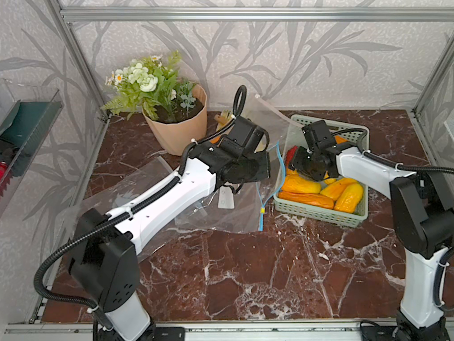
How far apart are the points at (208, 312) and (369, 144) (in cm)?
66.3
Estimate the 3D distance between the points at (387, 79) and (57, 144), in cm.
111.2
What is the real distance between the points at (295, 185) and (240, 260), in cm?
26.4
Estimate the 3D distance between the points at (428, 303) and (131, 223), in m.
0.55
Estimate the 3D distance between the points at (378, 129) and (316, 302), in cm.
64.4
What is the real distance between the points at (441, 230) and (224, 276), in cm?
53.2
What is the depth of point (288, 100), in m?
1.25
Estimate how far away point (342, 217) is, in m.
0.90
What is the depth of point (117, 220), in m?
0.45
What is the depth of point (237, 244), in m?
0.91
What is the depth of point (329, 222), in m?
0.94
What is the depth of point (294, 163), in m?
0.91
